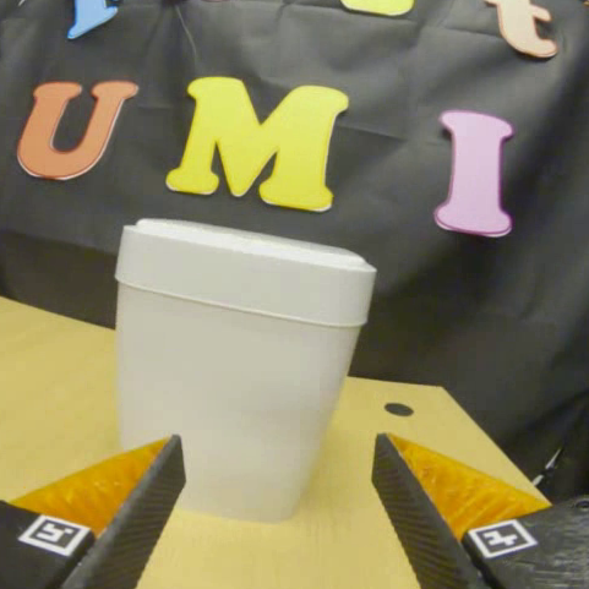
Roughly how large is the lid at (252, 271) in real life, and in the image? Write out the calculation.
Physical span ≈ 19.1 cm
Edges: (121, 248), (370, 293)
Span in the image = √((370 - 121)² + (293 - 248)²) = 253 px
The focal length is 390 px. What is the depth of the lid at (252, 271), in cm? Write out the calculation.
Distance from the camera = focal length × physical span / span in the image = 390 × 19.1 / 253 = 29.4 cm
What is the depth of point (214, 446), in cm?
30.4
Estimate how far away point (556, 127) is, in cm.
66.3
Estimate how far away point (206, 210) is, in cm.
78.1
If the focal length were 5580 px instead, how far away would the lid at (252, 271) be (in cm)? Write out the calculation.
Distance from the camera = focal length × physical span / span in the image = 5580 × 19.1 / 253 = 421.3 cm
